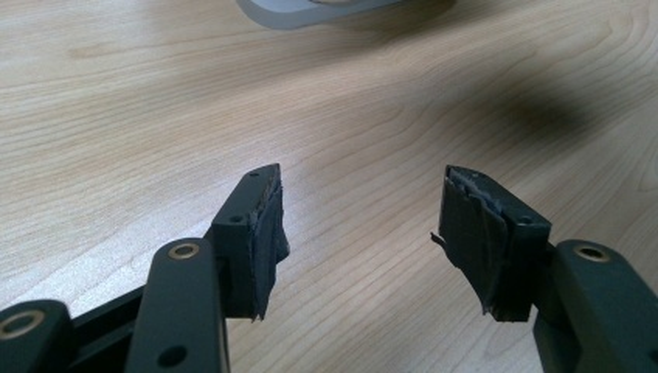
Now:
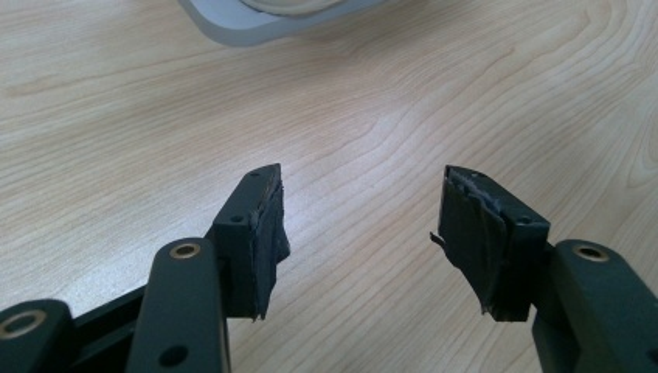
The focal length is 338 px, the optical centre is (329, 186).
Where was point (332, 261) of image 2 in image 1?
[357, 232]
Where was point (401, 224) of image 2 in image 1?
[421, 204]
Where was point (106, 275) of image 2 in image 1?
[153, 224]
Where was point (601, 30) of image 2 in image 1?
[622, 41]
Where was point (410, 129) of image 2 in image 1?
[434, 119]
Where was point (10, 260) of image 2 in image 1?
[71, 202]
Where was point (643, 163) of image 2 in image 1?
[655, 170]
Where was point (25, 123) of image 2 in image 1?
[86, 83]
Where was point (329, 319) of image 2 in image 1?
[352, 283]
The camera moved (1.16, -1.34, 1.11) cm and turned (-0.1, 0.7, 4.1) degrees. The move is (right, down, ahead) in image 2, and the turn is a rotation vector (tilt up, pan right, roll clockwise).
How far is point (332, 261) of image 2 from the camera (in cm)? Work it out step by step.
In image 1: (357, 232)
Lens distortion: small
Without the rotation = (357, 232) rotated by (0.1, -0.7, -4.1) degrees = (356, 229)
Shift in y = 229 − 261 = -32 px
Pixels from centre = 229 − 186 = 43 px
Depth = (focal length × move down − pixels from centre × move ahead) / shift = (338 × (-1.34) − 43 × 1.11) / (-32) = (-452.92 − 47.73) / (-32) = -500.65 / (-32) = 15.6 cm
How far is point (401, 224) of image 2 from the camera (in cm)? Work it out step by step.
In image 1: (421, 204)
Lens distortion: small
Without the rotation = (421, 204) rotated by (0.1, -0.7, -4.1) degrees = (418, 197)
Shift in y = 197 − 224 = -27 px
Pixels from centre = 197 − 186 = 11 px
Depth = (focal length × move down − pixels from centre × move ahead) / shift = (338 × (-1.34) − 11 × 1.11) / (-27) = (-452.92 − 12.21) / (-27) = -465.13 / (-27) = 17.2 cm
